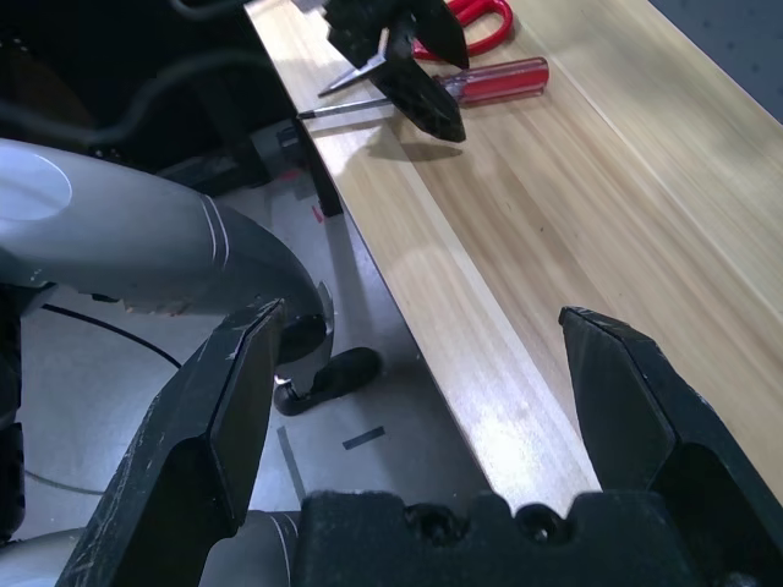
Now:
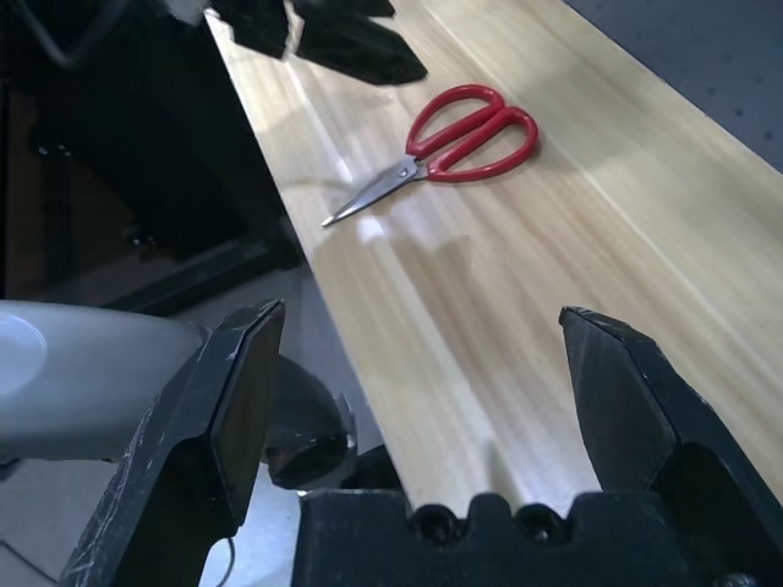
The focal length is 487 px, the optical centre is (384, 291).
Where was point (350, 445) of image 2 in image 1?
[328, 332]
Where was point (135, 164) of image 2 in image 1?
[99, 64]
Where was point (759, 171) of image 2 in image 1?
[696, 58]
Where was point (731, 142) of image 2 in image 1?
[676, 33]
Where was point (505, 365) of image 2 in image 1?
[480, 208]
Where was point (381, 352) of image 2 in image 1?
[373, 199]
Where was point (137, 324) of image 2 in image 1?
[146, 179]
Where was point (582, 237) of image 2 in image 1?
[547, 109]
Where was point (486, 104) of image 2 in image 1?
out of view
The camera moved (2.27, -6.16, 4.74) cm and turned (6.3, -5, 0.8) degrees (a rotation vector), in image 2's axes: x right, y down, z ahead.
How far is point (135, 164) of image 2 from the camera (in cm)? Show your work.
Same point in image 1: (99, 64)
Lens distortion: small
With the camera's turn undone = (99, 64) rotated by (-6.3, 5, -0.8) degrees = (161, 138)
Parallax in x = 161 - 135 = 26 px
Pixels from centre = 161 - 384 = -223 px
Depth = (focal length × move right - pixels from centre × move ahead) / parallax = (487 × 2.27 - (-223) × 4.74) / 26 = (1105.49 - (-1057.02)) / 26 = 2162.51 / 26 = 83.2 cm
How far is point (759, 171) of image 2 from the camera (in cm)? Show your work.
Same point in image 1: (696, 58)
Lens distortion: small
With the camera's turn undone = (696, 58) rotated by (-6.3, 5, -0.8) degrees = (740, 104)
Parallax in y = 104 - 171 = -67 px
Pixels from centre = 104 - 291 = -187 px
Depth = (focal length × move down - pixels from centre × move ahead) / parallax = (487 × (-6.16) - (-187) × 4.74) / (-67) = (-2999.92 - (-886.38)) / (-67) = -2113.54 / (-67) = 31.5 cm
